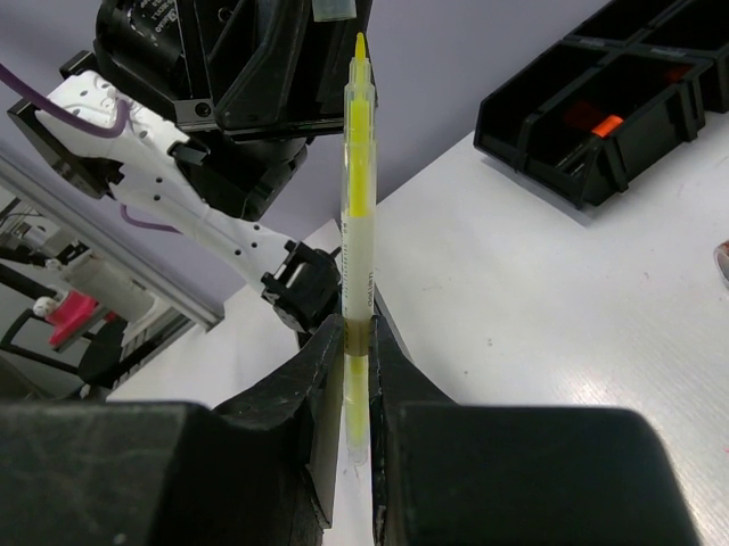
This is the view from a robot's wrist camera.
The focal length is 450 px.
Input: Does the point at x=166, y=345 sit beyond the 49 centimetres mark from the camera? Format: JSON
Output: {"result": true}
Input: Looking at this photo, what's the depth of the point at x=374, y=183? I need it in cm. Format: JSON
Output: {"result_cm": 12.6}
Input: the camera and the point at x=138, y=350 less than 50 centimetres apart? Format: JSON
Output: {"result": false}
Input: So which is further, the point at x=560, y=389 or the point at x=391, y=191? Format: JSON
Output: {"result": "point at x=391, y=191"}
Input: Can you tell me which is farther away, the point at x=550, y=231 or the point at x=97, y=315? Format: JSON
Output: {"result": "point at x=97, y=315"}
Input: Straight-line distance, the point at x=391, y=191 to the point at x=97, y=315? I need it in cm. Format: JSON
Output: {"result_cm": 98.5}
